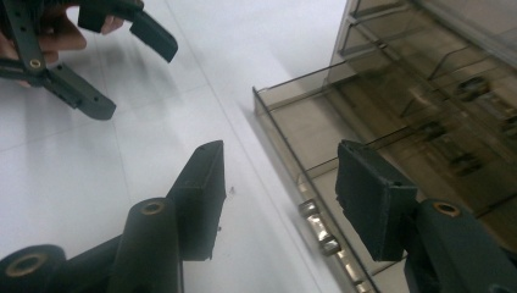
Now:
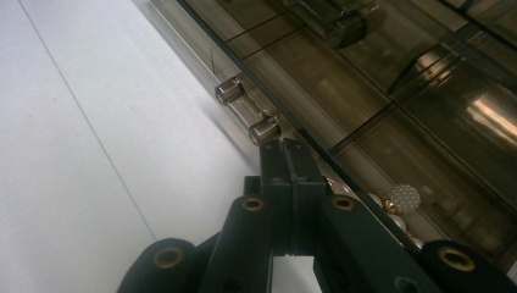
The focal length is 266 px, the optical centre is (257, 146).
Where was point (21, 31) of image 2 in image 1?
[215, 112]
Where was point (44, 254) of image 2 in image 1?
[241, 270]
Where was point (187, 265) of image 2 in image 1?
on the gripper
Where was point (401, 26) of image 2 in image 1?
[509, 172]
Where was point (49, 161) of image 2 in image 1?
[239, 207]
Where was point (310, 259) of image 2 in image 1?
out of view
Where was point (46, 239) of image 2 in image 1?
[242, 261]
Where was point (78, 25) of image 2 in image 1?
[250, 111]
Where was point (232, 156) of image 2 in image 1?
hidden
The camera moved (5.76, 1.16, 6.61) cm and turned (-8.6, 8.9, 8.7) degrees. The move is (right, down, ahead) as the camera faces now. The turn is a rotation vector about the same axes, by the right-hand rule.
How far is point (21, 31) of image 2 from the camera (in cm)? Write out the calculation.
Match in image 1: (215, 112)
Lens distortion: small
With the camera's turn undone = (215, 112) rotated by (8.6, -8.9, -8.7) degrees = (161, 79)
Shift in x = 161 - 21 = 140 px
Pixels from centre = 161 - 257 = -96 px
Depth = (focal length * move right - pixels from centre * move ahead) / shift = (266 * 5.76 - (-96) * 6.61) / 140 = (1532.16 - (-634.56)) / 140 = 2166.72 / 140 = 15.5 cm
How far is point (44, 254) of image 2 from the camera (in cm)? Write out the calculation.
Match in image 1: (241, 270)
Lens distortion: small
With the camera's turn undone = (241, 270) rotated by (8.6, -8.9, -8.7) degrees = (216, 230)
Shift in x = 216 - 44 = 172 px
Pixels from centre = 216 - 257 = -41 px
Depth = (focal length * move right - pixels from centre * move ahead) / shift = (266 * 5.76 - (-41) * 6.61) / 172 = (1532.16 - (-271.01)) / 172 = 1803.17 / 172 = 10.5 cm
